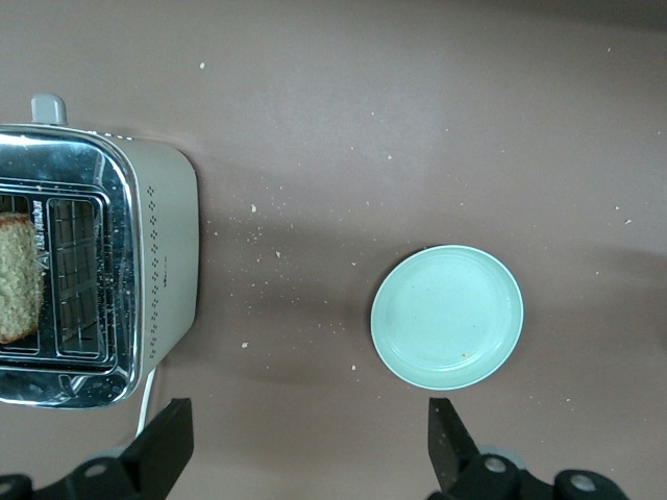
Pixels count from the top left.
[request] Verify: width of the mint-green plate at 448,309 > 100 millimeters? Reply YES or NO.
[reply] YES
[request] Who is nearer to the camera, the mint-green plate at 448,309 or the slice at 22,291? Reply in plain English.
[reply] The slice is nearer the lens.
[request] Along the viewing direction, how far away is the toaster at 107,200 (millimeters)? A rough figure will do. Reply in plain English.
[reply] The camera is 324 millimeters from the toaster at 107,200.
[request] Distance between the slice at 22,291 and the toaster at 107,200 please
I need it in millimeters. A rough figure will do. Reply in plain English.
[reply] I'd say 110 millimeters.
